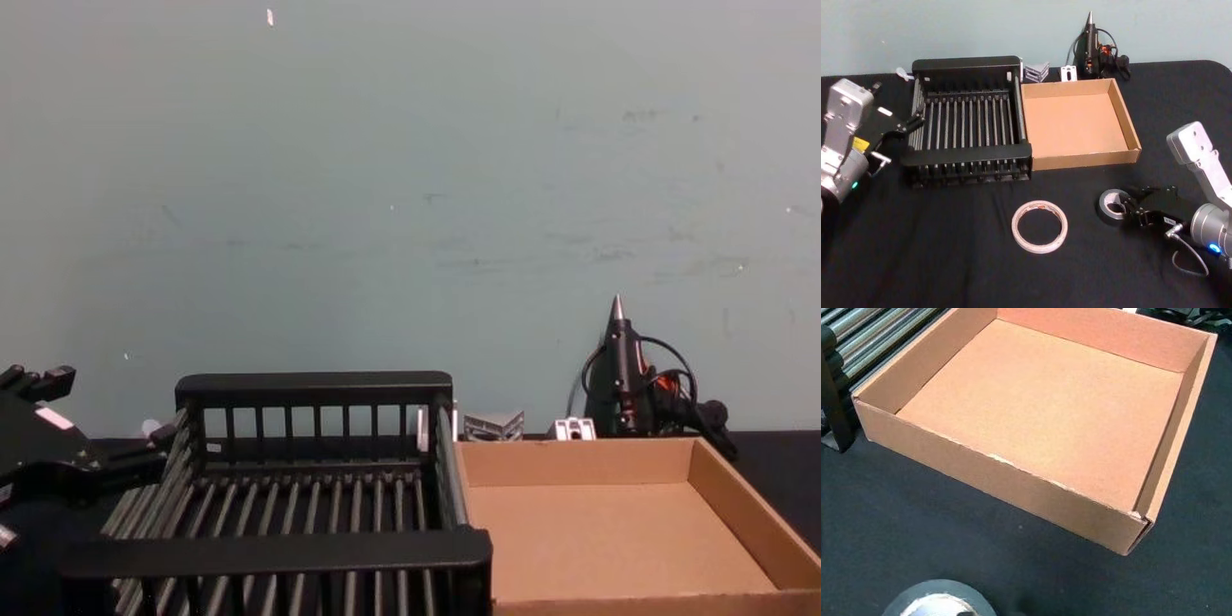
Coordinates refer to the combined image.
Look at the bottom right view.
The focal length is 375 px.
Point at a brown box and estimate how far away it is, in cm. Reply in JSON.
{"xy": [999, 481], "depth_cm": 23.2}
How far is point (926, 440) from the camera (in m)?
0.24
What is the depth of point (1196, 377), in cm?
25.6
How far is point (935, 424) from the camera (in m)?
0.29
